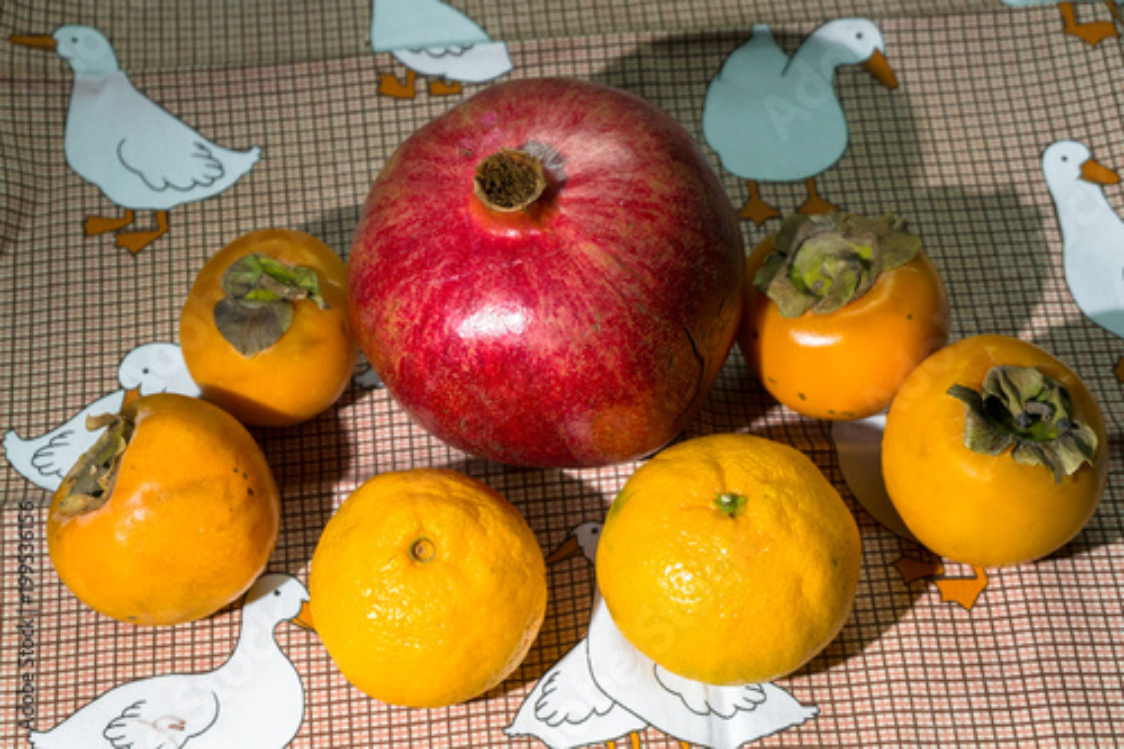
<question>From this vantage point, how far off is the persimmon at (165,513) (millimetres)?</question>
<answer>Around 445 millimetres.</answer>
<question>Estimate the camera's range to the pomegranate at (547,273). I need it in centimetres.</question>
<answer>Approximately 42.9 centimetres.</answer>
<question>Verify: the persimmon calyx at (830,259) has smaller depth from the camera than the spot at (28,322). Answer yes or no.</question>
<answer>Yes</answer>
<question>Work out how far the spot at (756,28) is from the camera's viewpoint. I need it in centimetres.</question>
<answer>That's 58.2 centimetres.</answer>
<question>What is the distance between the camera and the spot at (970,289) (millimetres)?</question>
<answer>About 538 millimetres from the camera.</answer>
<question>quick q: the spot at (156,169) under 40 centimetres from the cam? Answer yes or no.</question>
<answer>No</answer>
